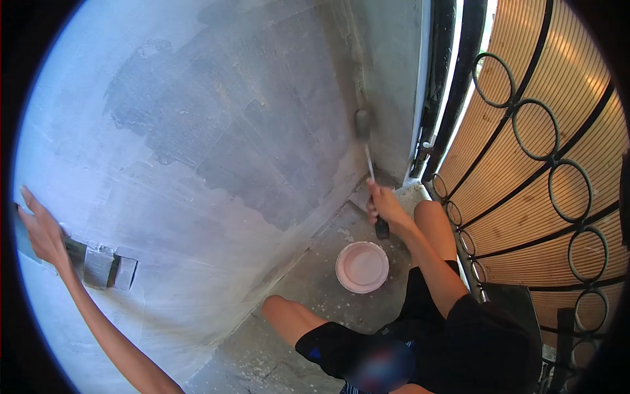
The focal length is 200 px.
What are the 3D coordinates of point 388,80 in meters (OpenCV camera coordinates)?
(0.137, -0.262, 0.373)

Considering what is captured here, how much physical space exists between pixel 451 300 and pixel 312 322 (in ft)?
1.317

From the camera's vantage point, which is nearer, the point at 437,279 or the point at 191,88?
the point at 191,88

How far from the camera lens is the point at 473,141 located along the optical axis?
35.3 centimetres

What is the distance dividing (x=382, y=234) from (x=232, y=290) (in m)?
0.511

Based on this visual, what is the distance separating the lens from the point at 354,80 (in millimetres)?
407

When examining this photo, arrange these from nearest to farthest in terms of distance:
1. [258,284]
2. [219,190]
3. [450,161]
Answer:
[219,190] < [450,161] < [258,284]

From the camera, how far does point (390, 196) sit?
0.426 m

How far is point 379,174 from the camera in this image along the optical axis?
805 mm

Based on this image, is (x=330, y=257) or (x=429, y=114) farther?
(x=330, y=257)

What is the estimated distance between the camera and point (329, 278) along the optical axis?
76.6 cm

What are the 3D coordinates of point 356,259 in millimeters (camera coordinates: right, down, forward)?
(114, 223, 735)

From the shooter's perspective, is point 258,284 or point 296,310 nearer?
point 296,310

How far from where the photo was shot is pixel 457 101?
329 mm

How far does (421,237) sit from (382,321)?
0.519 metres

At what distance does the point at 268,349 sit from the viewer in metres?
0.719

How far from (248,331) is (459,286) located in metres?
0.873

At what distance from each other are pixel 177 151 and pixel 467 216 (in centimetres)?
71.0

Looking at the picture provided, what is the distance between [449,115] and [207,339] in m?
1.185

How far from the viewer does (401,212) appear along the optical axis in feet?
1.298

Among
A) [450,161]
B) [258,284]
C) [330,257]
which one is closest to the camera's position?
[450,161]

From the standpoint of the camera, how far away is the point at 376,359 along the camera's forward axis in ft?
1.054

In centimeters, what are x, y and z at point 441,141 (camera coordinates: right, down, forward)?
(32.1, -16.3, 48.0)
